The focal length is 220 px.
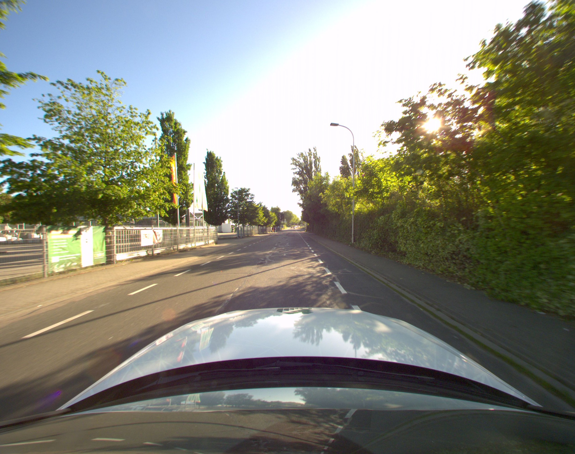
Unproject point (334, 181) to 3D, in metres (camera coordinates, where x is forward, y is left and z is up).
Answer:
(20.36, -4.08, 4.19)

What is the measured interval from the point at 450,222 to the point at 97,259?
40.7 ft

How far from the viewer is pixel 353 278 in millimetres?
6218

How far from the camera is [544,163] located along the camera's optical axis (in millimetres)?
3740

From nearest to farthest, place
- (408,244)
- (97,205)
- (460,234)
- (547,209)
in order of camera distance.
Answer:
(547,209)
(460,234)
(408,244)
(97,205)

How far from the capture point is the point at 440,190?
6.39 m

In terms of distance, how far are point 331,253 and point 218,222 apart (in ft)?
77.3

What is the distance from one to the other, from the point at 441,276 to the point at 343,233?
13.4 meters

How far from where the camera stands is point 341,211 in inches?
856

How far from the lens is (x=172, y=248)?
13799 millimetres

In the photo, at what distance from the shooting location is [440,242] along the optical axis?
21.3ft

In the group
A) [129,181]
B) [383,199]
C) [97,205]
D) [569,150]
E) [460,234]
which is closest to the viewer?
[569,150]

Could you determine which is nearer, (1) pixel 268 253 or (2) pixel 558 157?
(2) pixel 558 157

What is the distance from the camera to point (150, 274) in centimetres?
752

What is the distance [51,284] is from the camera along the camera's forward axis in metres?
6.04

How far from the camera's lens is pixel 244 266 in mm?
8417

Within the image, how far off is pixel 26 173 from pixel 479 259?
1269 centimetres

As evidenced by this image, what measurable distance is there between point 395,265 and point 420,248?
1.02 m

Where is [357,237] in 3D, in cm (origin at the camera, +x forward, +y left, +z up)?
(1487, -459, -84)

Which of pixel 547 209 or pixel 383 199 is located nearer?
pixel 547 209

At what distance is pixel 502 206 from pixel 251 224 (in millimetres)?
39645

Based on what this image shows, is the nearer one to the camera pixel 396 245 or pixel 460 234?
pixel 460 234

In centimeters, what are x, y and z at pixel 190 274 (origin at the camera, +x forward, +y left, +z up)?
(739, 347, -165)
